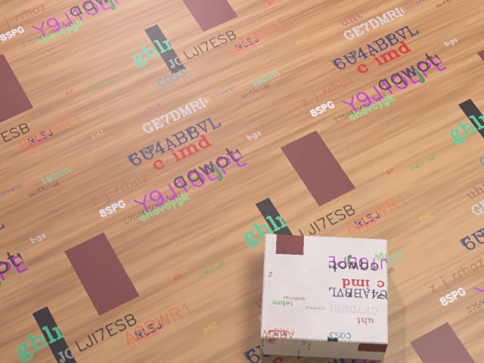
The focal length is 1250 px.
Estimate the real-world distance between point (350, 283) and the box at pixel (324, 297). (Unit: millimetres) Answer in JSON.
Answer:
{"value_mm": 19}
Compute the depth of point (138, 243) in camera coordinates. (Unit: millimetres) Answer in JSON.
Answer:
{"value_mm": 850}
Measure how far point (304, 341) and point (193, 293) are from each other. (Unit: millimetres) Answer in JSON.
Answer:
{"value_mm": 89}
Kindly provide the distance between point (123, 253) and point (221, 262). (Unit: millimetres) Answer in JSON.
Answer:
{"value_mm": 66}
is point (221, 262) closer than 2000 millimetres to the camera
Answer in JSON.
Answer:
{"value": true}
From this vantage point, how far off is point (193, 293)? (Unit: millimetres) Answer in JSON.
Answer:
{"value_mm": 833}
